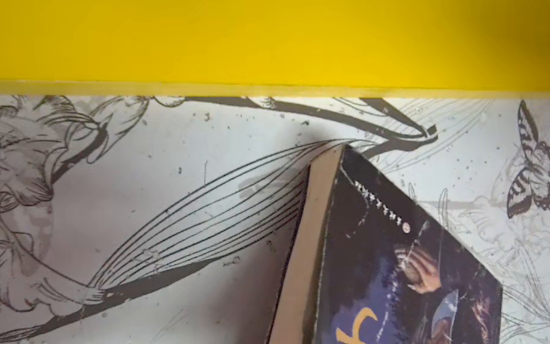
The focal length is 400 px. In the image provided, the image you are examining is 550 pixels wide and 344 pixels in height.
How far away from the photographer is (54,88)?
166 mm

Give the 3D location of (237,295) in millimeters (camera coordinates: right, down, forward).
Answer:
(-19, 56, 189)

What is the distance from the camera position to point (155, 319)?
0.167m

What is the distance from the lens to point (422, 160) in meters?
0.275

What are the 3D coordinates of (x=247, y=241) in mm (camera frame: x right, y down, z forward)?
(-15, 33, 199)

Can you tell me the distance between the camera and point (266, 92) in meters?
0.221

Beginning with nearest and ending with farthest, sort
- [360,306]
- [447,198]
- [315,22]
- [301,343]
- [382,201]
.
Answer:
1. [301,343]
2. [360,306]
3. [382,201]
4. [315,22]
5. [447,198]

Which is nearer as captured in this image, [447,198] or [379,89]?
[379,89]

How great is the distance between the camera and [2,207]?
0.149 meters

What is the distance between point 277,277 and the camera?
202mm

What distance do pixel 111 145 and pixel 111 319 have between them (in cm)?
7.2

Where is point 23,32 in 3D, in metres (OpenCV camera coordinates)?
(-0.102, -0.052, 0.161)

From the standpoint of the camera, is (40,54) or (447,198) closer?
(40,54)

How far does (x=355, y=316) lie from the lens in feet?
0.576

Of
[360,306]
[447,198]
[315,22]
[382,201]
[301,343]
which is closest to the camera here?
[301,343]

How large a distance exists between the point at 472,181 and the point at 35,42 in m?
0.271

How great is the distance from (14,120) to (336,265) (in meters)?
0.148

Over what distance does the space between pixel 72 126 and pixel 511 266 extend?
11.38 inches

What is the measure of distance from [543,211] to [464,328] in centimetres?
14.5

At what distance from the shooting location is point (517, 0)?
0.348 m

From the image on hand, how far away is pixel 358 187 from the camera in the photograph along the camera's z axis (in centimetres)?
20.5

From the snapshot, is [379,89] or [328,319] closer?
[328,319]

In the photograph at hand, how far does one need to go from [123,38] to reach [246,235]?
10.1 cm
